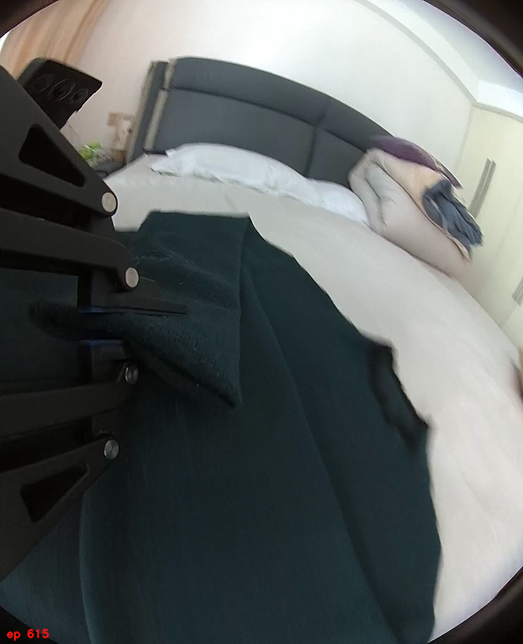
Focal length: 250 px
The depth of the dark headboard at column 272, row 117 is 36.8 inches.
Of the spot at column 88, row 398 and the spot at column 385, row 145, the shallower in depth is the spot at column 88, row 398.
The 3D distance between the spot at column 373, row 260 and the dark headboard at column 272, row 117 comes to 40.2 inches.
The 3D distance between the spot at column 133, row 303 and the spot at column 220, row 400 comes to 2.2 inches.
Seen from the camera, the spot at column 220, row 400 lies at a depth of 4.1 inches.
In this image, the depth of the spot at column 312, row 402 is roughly 5.7 inches.
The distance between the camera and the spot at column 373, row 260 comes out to 20.5 inches.
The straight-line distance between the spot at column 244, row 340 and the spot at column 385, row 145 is 52.7 inches.
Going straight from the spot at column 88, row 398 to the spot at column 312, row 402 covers 5.0 inches.
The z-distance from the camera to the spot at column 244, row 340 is 6.5 inches.
